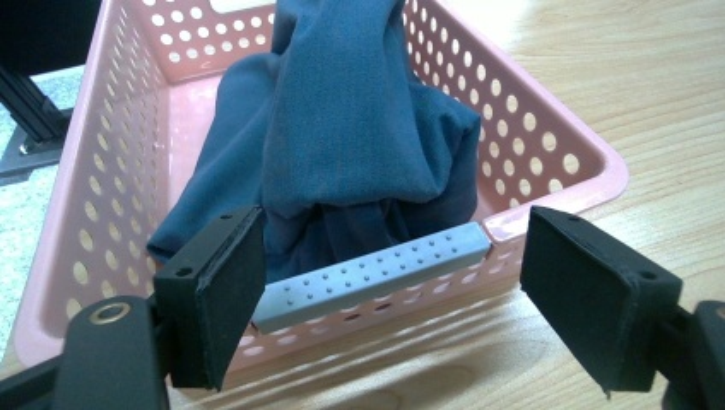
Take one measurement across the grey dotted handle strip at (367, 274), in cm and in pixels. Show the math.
Physical span ≈ 1.3 cm
Edges: (362, 257), (374, 296)
Span in pixels = √((374 - 362)² + (296 - 257)²) = 41 px
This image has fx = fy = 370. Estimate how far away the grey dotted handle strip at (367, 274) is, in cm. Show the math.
Distance from the camera = focal length · physical span / span in pixels = 370 · 1.3 / 41 = 11.7 cm
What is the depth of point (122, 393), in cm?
4.7
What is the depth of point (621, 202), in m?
0.232
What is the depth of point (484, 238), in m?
0.122
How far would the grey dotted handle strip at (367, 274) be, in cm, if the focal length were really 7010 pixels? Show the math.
Distance from the camera = focal length · physical span / span in pixels = 7010 · 1.3 / 41 = 222.3 cm
